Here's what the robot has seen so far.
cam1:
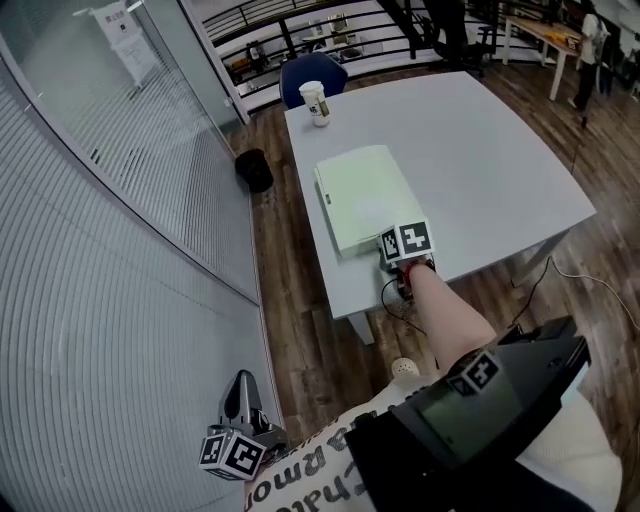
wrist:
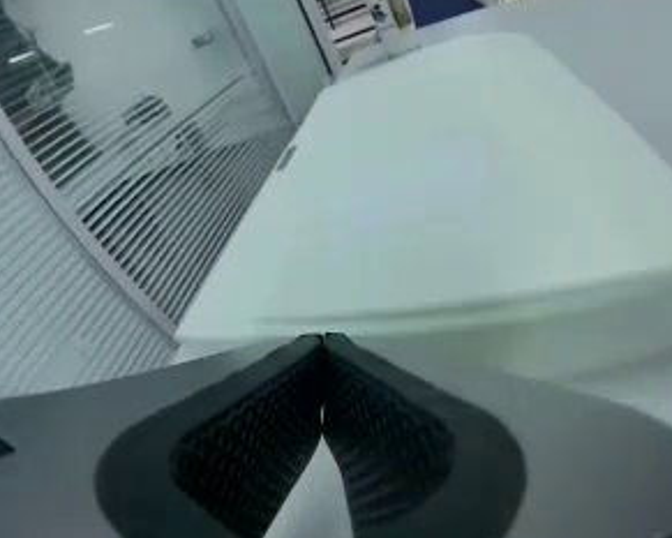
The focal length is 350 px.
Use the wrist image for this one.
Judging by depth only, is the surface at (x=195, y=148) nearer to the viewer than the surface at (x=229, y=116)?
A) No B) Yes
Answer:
B)
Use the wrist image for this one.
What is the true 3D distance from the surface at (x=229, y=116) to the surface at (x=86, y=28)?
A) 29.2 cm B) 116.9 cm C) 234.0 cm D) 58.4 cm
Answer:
D)
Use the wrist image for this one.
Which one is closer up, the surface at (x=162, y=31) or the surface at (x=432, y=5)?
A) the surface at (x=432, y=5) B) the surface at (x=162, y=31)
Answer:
B)
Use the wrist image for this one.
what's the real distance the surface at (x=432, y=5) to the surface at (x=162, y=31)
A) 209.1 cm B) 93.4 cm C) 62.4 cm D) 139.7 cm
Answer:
B)
